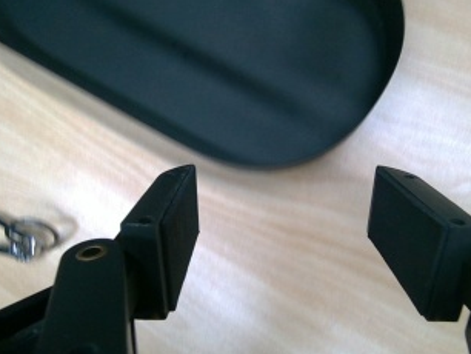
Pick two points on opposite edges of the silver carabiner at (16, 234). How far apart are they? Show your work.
True span: about 2.3 cm
Opposite edges: (10, 254), (22, 219)
Apparent span = sqrt((22 - 10)^2 + (254 - 219)^2) = 37 px
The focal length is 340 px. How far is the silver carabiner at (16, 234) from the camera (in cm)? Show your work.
Distance from the camera = focal length * true span / apparent span = 340 * 2.3 / 37 = 21.1 cm
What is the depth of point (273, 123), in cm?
20.6
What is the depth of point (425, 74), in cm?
20.1
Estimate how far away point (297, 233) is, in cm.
20.1
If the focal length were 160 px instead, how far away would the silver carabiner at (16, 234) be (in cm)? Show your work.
Distance from the camera = focal length * true span / apparent span = 160 * 2.3 / 37 = 9.9 cm
